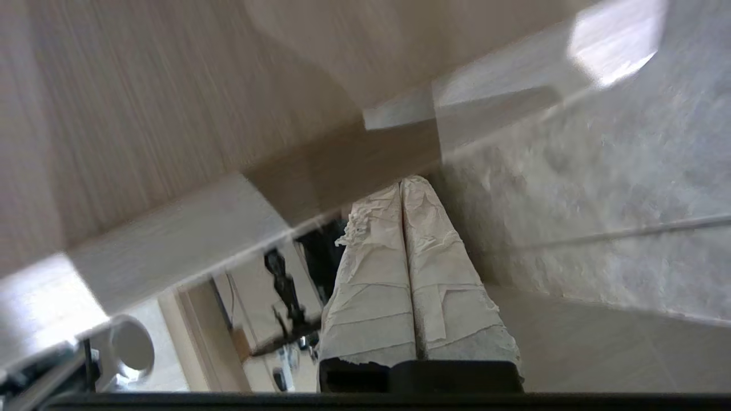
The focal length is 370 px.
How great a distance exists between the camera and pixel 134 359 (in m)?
0.65

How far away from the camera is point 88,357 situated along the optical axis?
55.9 cm

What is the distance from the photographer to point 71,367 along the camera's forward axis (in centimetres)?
52.3
